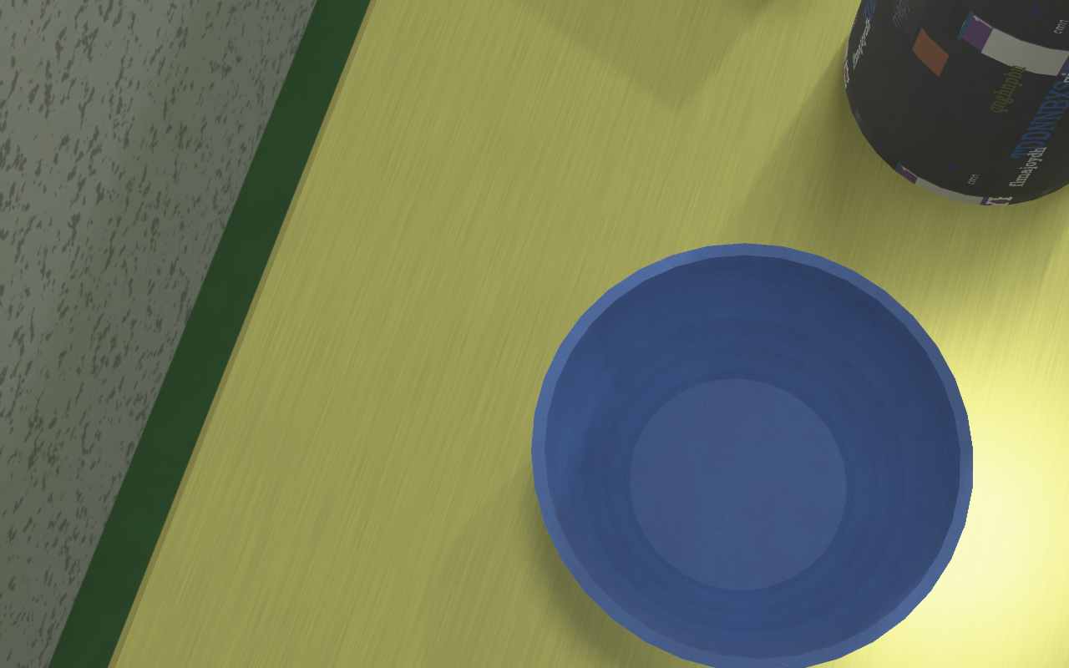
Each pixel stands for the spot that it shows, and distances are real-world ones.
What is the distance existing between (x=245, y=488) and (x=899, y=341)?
160 mm

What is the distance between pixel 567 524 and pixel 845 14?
162 mm

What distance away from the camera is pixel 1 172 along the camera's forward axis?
87.8 centimetres

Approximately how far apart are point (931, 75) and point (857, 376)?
0.07m

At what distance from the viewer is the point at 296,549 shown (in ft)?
1.61

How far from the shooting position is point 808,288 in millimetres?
484

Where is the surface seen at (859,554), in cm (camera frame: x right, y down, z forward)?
(7.6, 5.2, 48.1)

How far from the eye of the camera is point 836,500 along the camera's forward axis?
491 mm

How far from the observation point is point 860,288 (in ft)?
1.56

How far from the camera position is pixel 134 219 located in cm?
109.0

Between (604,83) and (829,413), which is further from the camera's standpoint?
(604,83)

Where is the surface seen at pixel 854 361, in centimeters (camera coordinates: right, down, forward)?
(7.6, 0.7, 49.0)

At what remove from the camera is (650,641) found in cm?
45.0

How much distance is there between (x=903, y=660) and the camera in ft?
1.59

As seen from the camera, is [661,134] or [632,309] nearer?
[632,309]

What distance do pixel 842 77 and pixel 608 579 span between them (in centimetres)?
15.1

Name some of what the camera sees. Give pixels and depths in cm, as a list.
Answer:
- bowl (752, 457): 49.4 cm

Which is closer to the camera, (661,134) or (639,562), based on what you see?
(639,562)
